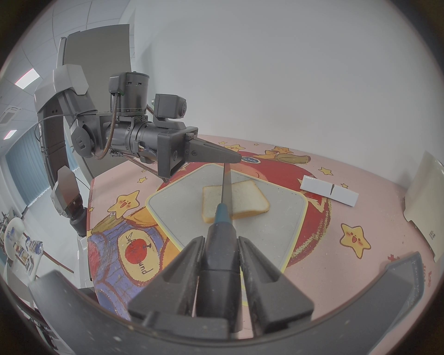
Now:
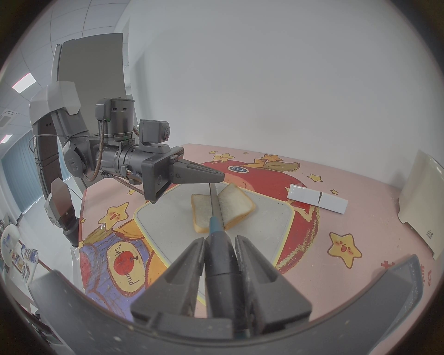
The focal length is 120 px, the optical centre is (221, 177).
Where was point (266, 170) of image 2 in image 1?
[278, 161]
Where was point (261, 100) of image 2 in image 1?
[273, 91]
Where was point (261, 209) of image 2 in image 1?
[275, 199]
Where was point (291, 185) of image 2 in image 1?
[304, 176]
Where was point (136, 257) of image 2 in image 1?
[149, 245]
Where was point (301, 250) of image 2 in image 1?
[315, 239]
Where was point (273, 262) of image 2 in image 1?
[288, 251]
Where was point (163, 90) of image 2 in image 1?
[171, 80]
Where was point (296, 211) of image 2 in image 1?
[309, 202]
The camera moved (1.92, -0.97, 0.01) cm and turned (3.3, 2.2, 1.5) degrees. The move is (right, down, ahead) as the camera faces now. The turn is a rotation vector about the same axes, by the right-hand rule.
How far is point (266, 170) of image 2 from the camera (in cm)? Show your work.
Match in image 1: (278, 161)
Lens distortion: small
Corrected for the turn = (278, 161) rotated by (-3.3, -2.2, -1.5) degrees = (272, 167)
Shift in x = 272 - 266 = 6 px, too small to triangulate
Estimated depth ≈ 32.6 cm
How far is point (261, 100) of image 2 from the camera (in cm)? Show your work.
Match in image 1: (273, 91)
Lens distortion: too large to triangulate
Estimated depth ≈ 36.2 cm
